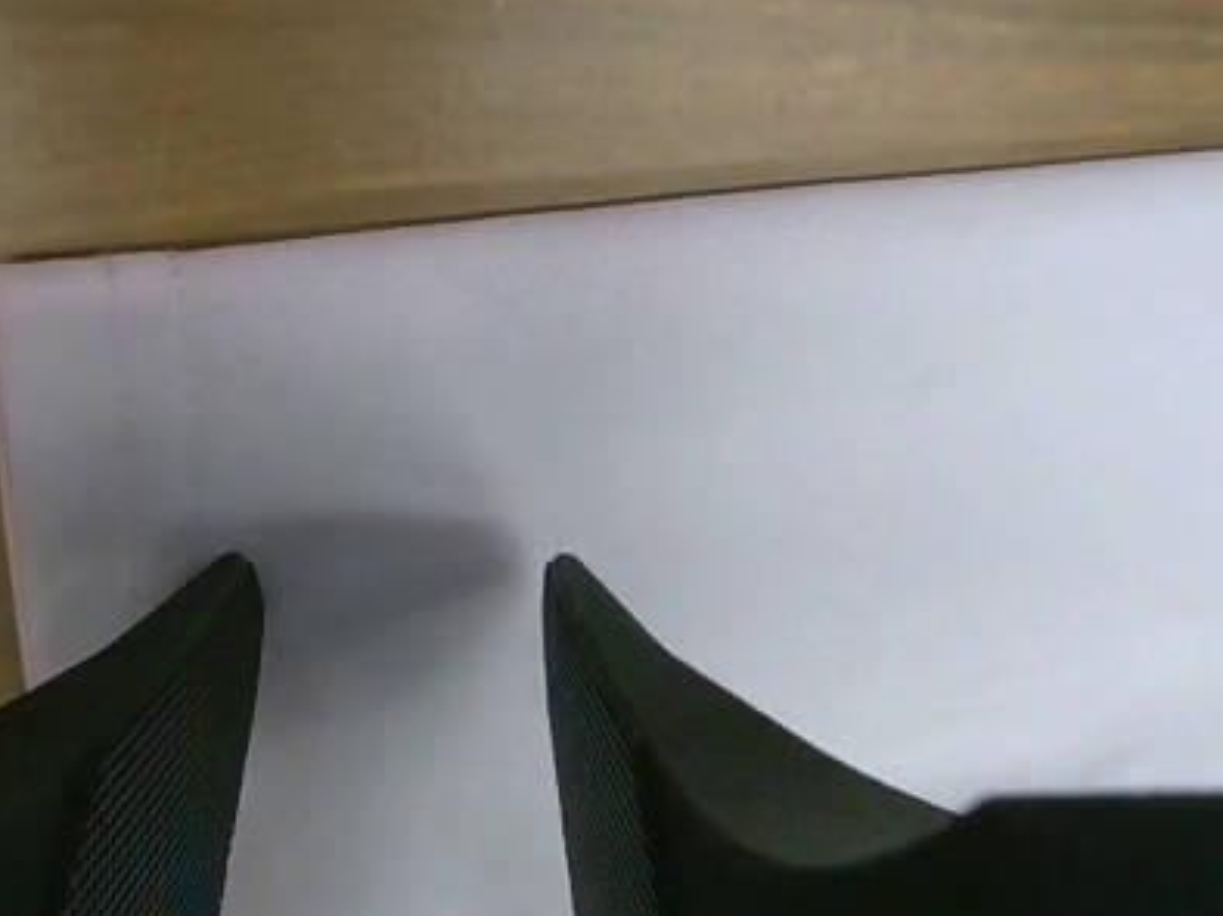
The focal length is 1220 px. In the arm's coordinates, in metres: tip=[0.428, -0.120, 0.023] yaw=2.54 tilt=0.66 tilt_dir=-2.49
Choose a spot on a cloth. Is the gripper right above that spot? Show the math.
Cloth: pixel (1016, 476)
Spot straight below the gripper: (352, 509)
Gap right in the picture ≈ 0.109 m
Gap up in the picture ≈ -0.003 m
Picture right, in the arm's axes = (cos(yaw), sin(yaw)) = (cos(2.54), sin(2.54)) = (-0.824, 0.566)
Picture up, in the arm's axes = (-sin(yaw), cos(yaw)) = (-0.566, -0.824)
Move = gap right · picture right + gap up · picture up = 0.109 · (-0.824, 0.566) + (-0.003) · (-0.566, -0.824) = (-0.088, 0.064) m
Target = tip + move = (0.428, -0.120) + (-0.088, 0.064) = (0.340, -0.056) m
Distance to move = √((-0.088)² + 0.064²) = 0.109 m
Lined up (within 0.02 m)? 0.109 ≥ 0.02, so no
